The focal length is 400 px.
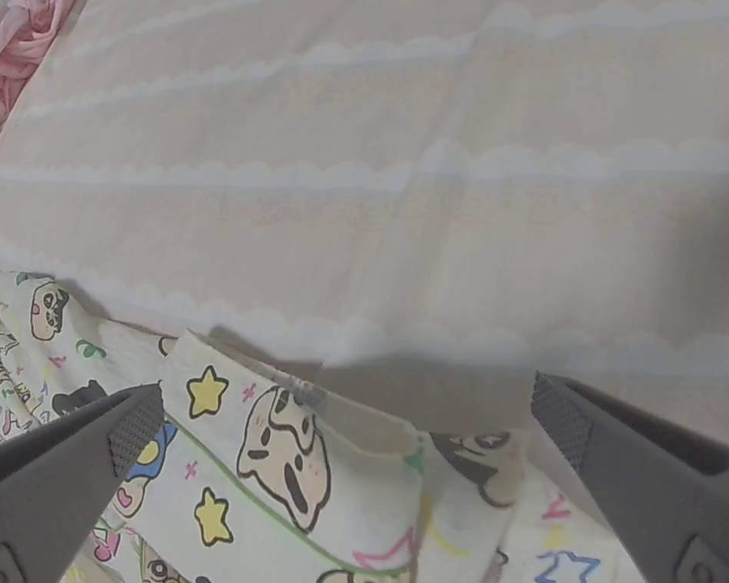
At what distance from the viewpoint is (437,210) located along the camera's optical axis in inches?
6.55

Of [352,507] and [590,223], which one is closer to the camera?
[352,507]

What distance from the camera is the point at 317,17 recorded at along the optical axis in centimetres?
21.0

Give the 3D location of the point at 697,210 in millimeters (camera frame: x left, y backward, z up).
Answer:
(-129, -125, 23)

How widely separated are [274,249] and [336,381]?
0.233 ft

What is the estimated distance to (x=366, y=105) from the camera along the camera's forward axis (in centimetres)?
18.8

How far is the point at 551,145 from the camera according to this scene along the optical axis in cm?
15.1

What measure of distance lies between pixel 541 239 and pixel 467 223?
3.1 cm

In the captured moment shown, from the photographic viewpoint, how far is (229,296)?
19.9 centimetres

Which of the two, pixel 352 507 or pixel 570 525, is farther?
pixel 570 525

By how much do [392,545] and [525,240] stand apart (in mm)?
116

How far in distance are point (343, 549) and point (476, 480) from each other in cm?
4.3

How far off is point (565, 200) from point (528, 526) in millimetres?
120

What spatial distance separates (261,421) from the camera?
140mm

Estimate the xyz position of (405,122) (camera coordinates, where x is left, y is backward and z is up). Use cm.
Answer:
(-2.1, -17.9, 8.1)

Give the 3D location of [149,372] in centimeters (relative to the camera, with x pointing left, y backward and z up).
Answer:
(11.0, -19.3, -4.6)

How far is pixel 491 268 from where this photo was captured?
156mm

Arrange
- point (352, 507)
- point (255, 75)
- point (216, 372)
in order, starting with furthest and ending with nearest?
point (255, 75) → point (216, 372) → point (352, 507)

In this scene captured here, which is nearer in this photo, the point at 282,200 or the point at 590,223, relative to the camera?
the point at 590,223

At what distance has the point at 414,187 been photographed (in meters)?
0.172

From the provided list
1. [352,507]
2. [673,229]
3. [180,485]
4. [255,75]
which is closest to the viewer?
[352,507]

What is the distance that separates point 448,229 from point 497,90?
7.0 centimetres

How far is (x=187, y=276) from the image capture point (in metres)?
0.210
